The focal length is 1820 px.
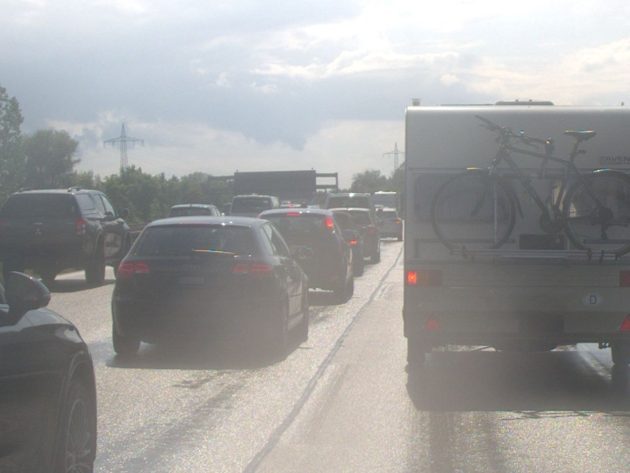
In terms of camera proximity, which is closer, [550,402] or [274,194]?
[550,402]

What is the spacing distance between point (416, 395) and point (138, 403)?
2.25 m

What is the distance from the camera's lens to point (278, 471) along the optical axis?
10.6 m

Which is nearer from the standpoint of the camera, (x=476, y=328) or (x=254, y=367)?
(x=476, y=328)

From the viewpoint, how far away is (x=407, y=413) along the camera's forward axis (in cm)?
1329

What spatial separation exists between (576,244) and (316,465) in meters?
4.88

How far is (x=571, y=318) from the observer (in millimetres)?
15150

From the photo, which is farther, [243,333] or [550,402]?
[243,333]

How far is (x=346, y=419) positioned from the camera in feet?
42.7

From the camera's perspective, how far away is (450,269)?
49.6 feet

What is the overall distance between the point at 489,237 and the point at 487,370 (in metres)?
1.10

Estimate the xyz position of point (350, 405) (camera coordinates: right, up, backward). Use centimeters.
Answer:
(27, -130, -1406)

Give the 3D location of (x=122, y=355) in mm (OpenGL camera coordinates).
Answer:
(-1922, -1179, -18094)

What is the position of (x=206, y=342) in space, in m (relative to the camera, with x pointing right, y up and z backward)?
(-1.05, -1.02, -17.62)

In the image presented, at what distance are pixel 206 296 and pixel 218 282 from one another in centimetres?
18

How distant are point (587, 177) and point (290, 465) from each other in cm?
537

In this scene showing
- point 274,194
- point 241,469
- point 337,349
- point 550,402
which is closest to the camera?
point 241,469

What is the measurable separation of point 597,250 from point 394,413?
247 cm

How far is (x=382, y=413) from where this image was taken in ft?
43.7

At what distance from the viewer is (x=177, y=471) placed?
10449 mm

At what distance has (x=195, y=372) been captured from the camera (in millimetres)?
16527

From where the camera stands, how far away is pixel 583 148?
15.2m

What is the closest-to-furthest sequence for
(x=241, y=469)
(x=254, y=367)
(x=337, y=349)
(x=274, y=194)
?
(x=241, y=469), (x=254, y=367), (x=337, y=349), (x=274, y=194)
